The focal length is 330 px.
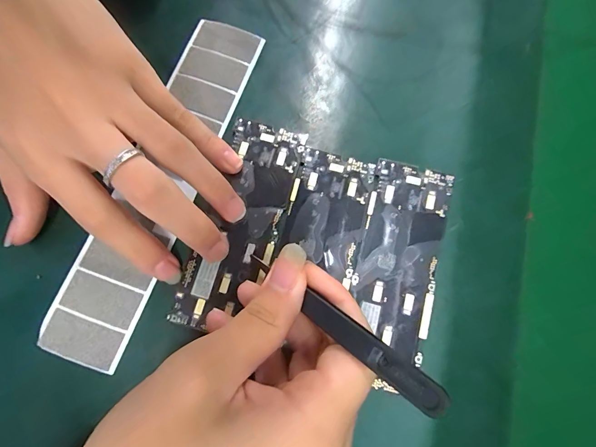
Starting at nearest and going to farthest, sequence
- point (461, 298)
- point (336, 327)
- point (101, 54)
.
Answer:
point (336, 327)
point (101, 54)
point (461, 298)

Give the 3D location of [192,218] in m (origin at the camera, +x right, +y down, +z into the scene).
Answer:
(-0.051, -0.003, 0.159)

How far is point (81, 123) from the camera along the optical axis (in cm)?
14.7

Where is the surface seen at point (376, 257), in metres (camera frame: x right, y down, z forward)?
(0.044, 0.019, 0.185)

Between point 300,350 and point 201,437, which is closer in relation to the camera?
point 201,437

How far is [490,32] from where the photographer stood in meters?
0.226

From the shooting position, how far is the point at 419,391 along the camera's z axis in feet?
0.343

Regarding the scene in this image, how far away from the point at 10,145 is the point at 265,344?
0.485ft

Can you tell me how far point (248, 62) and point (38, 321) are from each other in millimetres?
198

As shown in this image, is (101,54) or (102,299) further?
(102,299)

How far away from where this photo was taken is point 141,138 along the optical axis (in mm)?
156

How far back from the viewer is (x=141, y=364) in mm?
174

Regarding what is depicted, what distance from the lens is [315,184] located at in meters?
0.194

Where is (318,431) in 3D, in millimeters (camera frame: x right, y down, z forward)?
(6, 65, 102)

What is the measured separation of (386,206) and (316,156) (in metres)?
0.051

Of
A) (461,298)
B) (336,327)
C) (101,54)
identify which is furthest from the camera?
(461,298)

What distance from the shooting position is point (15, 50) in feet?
0.461

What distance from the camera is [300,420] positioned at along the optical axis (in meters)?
0.103

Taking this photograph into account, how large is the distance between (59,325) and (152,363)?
0.178ft

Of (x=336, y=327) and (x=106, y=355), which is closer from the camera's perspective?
(x=336, y=327)

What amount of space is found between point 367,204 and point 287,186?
4.8cm

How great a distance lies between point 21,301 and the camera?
0.187m

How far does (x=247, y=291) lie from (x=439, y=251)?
0.107 metres
